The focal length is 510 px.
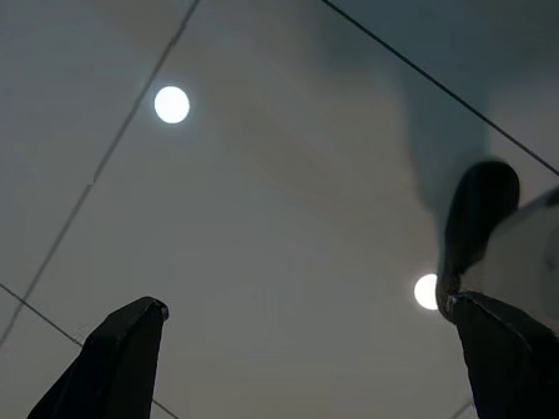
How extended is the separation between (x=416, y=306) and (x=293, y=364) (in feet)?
0.591

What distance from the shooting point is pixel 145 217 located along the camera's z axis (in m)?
0.676

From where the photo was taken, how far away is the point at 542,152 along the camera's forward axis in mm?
589

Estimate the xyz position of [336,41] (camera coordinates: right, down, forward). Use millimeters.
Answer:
(65, -193, 601)

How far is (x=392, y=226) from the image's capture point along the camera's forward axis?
2.066 feet

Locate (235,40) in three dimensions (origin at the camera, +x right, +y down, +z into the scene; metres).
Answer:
(-0.053, -0.201, 0.617)

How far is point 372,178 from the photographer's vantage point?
0.625 meters

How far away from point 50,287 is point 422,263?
0.518 metres

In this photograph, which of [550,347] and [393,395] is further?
[393,395]

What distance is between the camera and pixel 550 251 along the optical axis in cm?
27.4

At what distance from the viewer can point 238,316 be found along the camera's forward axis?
675 millimetres

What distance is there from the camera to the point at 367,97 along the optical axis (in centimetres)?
61.1

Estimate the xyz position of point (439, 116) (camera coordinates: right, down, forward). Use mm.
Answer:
(182, -105, 595)

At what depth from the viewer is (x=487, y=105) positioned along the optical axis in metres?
0.587

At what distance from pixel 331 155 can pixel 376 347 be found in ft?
0.839

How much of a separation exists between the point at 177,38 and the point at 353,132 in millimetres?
240

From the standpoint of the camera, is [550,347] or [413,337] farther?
[413,337]

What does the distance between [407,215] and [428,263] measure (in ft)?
0.215

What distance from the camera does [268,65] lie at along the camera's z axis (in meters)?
0.618

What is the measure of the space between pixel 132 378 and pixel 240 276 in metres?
0.583
